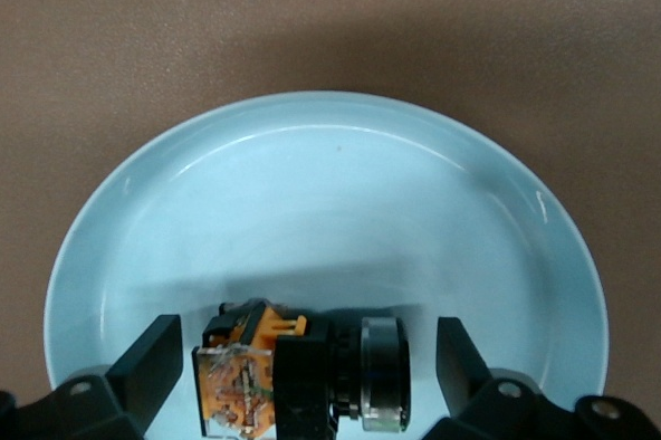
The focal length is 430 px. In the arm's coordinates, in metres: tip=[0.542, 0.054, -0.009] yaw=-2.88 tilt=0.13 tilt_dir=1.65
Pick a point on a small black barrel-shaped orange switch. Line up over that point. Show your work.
Small black barrel-shaped orange switch: at (299, 373)
Going straight down, the gripper lands at: (309, 340)
Offset right in the image ≈ 0.001 m
Offset up in the image ≈ 0.010 m (measured parallel to the ground, though from here the point appears below the landing spot)
Image right, in the arm's axes = (cos(yaw), sin(yaw)) = (cos(-2.88), sin(-2.88)) = (-0.966, -0.259)
Image up, in the arm's axes = (-sin(yaw), cos(yaw)) = (0.259, -0.966)
Move = offset right × image right + offset up × image up = 0.001 × (-0.966, -0.259) + 0.010 × (0.259, -0.966) = (0.002, -0.010) m
Target = tip + move = (0.542, 0.054) + (0.002, -0.010) = (0.544, 0.044) m
Length of the move = √(0.002² + (-0.010)²) = 0.010 m
Lined up before moving (within 0.02 m)? 0.010 < 0.02, so yes
